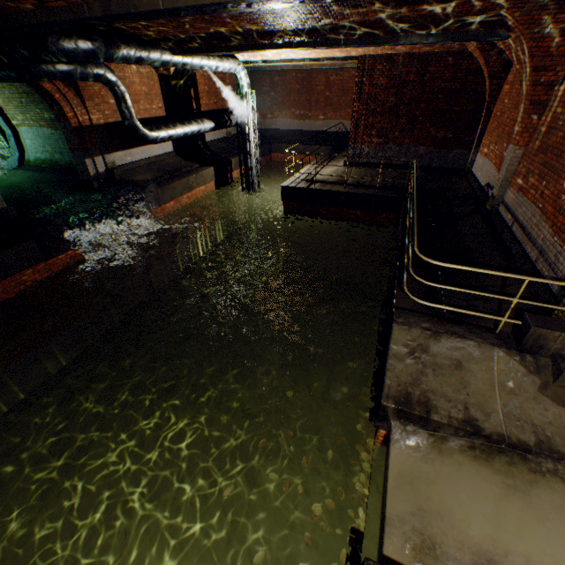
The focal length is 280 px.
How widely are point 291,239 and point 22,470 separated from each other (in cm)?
1189

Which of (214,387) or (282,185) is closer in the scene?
(214,387)

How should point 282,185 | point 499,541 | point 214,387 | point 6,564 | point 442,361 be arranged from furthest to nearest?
1. point 282,185
2. point 214,387
3. point 6,564
4. point 442,361
5. point 499,541

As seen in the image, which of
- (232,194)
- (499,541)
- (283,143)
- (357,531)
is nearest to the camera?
(499,541)

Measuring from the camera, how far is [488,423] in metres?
3.60

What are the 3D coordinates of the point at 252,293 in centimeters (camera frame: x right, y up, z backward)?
(-153, -55, -1415)

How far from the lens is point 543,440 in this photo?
3420 mm

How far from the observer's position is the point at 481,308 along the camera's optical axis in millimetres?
5086

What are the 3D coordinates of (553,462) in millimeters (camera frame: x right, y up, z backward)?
(3211, -2125, -3342)

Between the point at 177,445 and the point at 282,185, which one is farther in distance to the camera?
the point at 282,185

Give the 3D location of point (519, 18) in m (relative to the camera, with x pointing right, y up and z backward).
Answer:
(4.26, 4.73, -5.07)

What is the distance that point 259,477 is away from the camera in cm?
755

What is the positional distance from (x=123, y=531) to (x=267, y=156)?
835 inches

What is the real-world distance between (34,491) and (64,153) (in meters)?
12.5

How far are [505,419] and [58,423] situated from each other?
11.1 metres

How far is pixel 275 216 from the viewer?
72.2 ft

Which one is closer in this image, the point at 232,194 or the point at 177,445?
the point at 177,445

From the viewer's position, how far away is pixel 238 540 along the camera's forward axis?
255 inches

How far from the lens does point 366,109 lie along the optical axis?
1156cm

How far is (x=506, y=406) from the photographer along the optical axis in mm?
3756

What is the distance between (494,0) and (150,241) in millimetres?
12187

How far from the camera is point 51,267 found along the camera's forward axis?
8.62 meters

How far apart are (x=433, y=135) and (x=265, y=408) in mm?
12113
